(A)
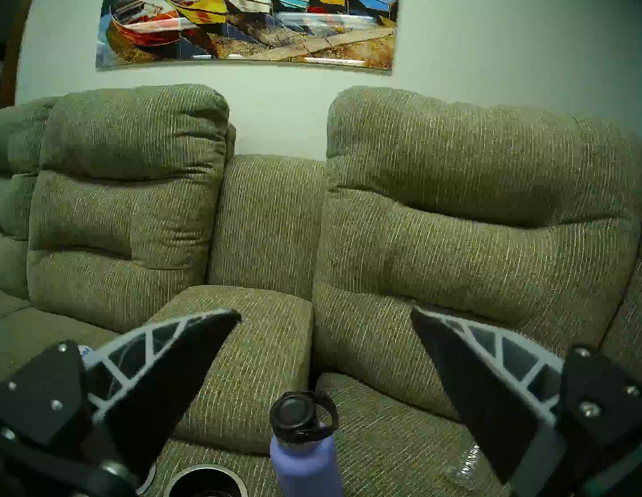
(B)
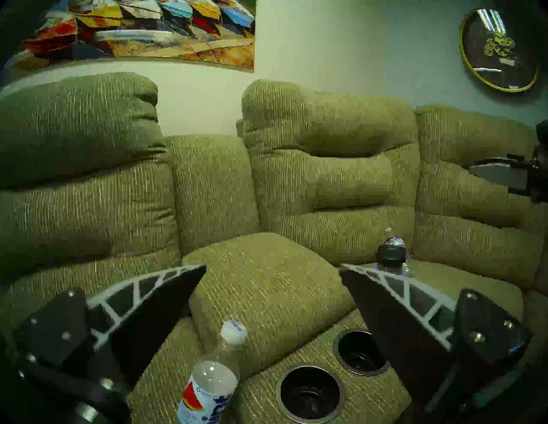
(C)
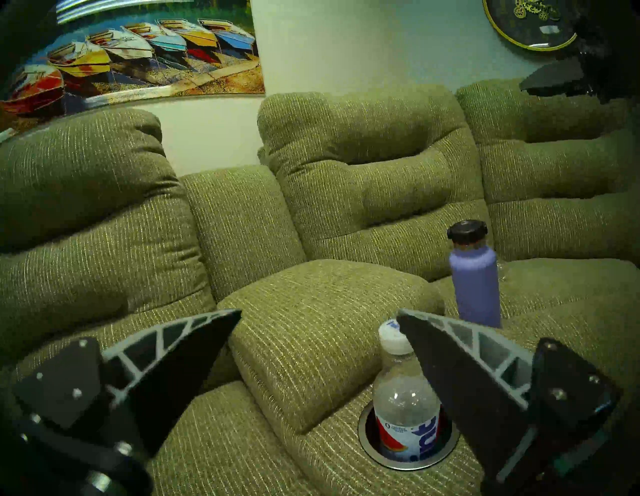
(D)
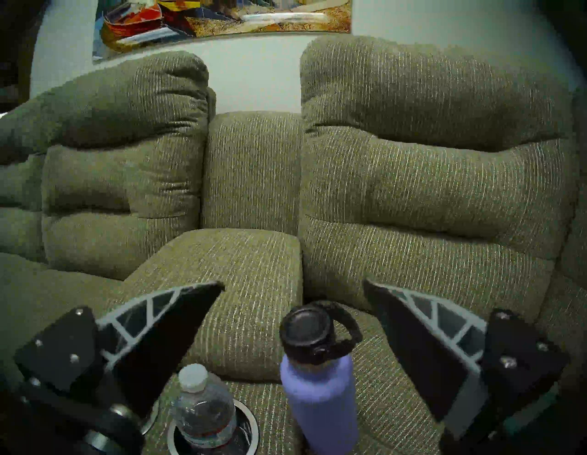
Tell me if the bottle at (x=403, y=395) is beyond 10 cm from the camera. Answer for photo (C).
yes
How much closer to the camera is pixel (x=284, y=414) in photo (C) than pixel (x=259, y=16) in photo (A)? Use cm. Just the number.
56.3
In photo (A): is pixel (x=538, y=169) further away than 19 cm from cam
yes
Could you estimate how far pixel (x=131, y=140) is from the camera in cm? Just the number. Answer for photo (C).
45.4
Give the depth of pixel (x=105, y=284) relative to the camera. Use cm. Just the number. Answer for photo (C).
39.3
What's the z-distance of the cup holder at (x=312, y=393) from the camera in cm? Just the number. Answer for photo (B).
30.4
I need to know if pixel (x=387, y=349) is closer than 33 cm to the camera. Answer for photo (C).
yes
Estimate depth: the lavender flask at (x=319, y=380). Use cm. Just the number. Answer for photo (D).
17.8
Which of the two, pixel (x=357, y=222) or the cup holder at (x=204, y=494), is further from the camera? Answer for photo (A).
pixel (x=357, y=222)
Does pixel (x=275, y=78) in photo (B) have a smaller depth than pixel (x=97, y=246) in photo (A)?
no
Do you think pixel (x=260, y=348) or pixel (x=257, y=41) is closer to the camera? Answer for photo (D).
pixel (x=260, y=348)
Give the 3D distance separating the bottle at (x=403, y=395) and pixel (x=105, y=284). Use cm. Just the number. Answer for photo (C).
51.0
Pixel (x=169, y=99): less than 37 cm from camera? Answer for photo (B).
no
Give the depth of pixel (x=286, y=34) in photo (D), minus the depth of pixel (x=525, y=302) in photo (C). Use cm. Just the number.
30.0
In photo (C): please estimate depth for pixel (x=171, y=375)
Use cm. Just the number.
6.9
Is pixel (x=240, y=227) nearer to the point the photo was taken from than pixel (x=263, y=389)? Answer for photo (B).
no
